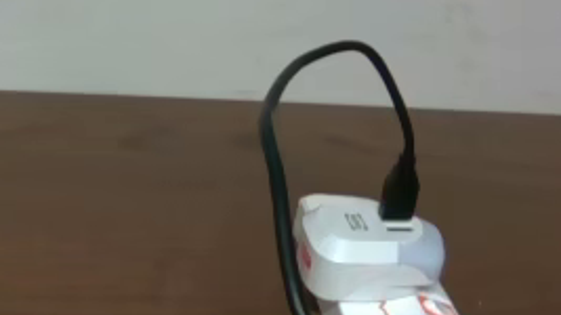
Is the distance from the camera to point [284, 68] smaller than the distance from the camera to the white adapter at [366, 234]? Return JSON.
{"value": false}
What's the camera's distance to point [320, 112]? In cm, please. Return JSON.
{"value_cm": 61.2}
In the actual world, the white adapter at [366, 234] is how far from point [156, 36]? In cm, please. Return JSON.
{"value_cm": 31.8}
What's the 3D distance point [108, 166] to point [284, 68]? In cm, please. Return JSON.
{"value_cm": 19.6}
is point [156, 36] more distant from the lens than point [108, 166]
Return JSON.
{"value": true}
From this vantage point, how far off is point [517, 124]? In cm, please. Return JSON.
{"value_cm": 63.6}
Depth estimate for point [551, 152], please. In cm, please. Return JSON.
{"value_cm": 59.3}
